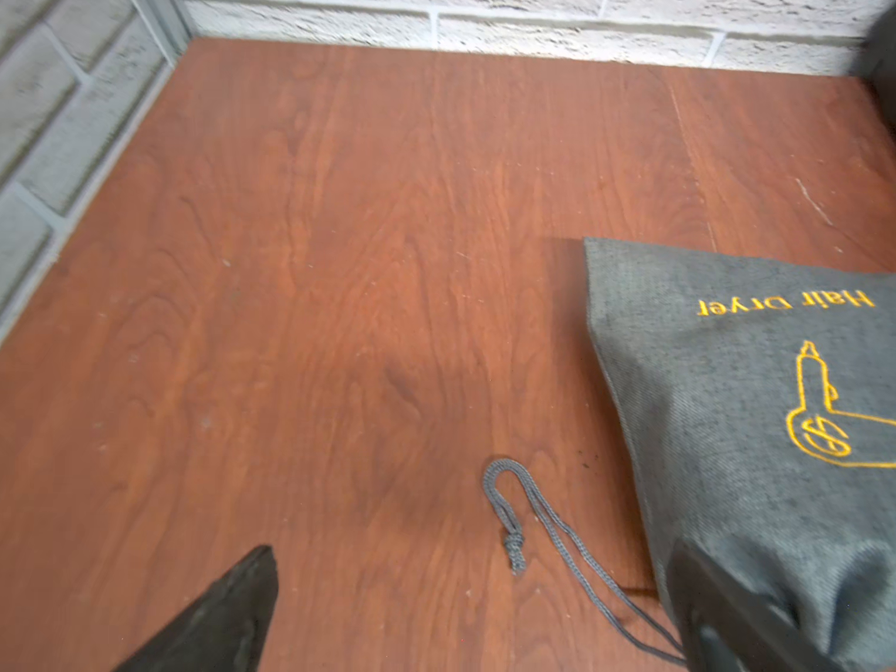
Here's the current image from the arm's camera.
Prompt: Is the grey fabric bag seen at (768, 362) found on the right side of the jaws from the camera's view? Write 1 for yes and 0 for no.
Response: 1

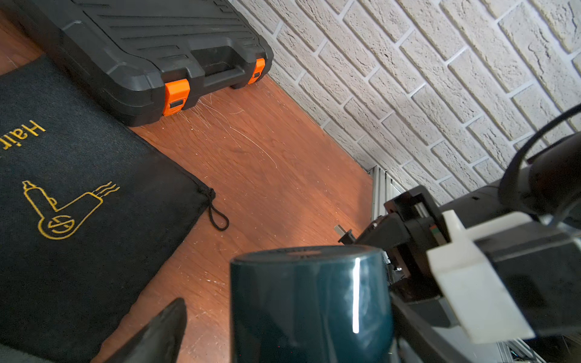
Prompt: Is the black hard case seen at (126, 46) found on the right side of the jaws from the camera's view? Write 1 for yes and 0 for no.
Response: 0

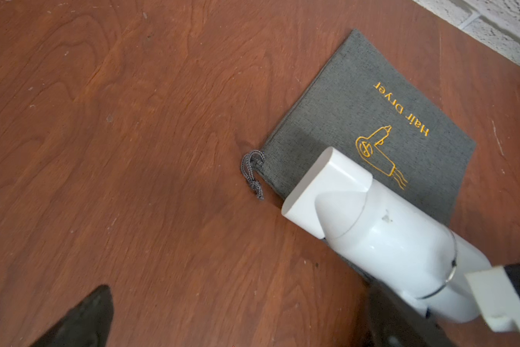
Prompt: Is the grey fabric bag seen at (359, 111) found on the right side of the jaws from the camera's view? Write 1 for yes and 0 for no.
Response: 1

